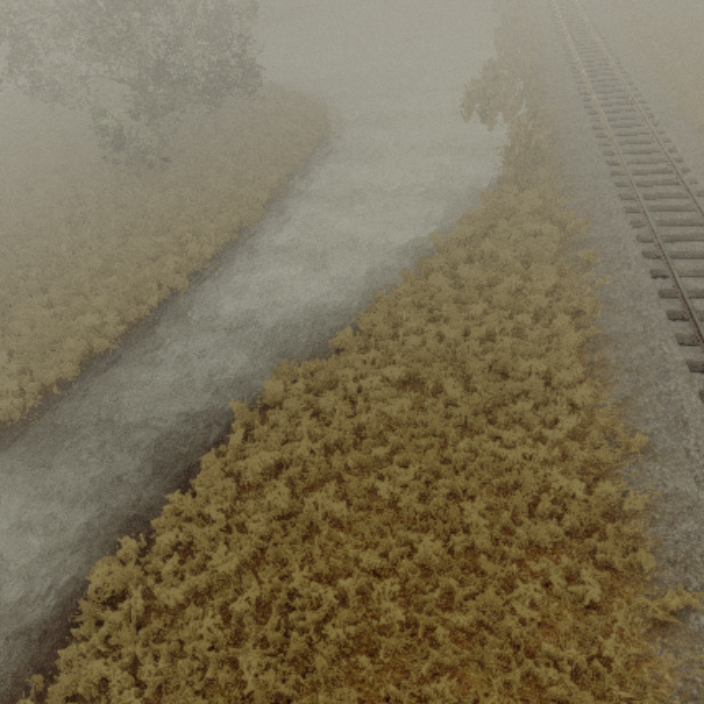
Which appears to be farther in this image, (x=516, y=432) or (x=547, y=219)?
(x=547, y=219)

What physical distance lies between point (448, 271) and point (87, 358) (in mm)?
11986

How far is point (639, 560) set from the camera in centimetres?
942

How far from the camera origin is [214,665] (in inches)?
337

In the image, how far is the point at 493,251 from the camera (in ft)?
61.5

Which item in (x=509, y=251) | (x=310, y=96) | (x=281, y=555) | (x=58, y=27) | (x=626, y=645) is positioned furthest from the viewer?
(x=310, y=96)

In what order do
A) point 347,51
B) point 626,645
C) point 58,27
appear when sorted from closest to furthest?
point 626,645
point 58,27
point 347,51

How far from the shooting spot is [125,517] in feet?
37.4

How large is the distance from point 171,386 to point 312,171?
620 inches

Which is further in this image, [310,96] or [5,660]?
[310,96]

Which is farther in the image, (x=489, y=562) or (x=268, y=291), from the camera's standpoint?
(x=268, y=291)

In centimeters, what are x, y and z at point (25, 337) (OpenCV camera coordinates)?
(-1078, -47, 1643)

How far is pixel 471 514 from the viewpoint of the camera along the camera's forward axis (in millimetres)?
10345

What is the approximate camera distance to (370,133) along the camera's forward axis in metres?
30.3

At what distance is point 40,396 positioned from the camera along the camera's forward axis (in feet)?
49.0

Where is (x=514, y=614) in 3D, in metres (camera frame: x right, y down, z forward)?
(2.83, 4.67, 9.21)

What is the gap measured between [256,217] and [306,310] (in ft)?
25.0

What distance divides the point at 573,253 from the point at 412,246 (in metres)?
5.35

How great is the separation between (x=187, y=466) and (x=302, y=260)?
10.1 meters

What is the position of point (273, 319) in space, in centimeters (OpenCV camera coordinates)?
(-266, -102, 1721)

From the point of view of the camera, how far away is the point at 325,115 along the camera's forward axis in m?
33.2

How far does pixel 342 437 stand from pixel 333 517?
7.16ft
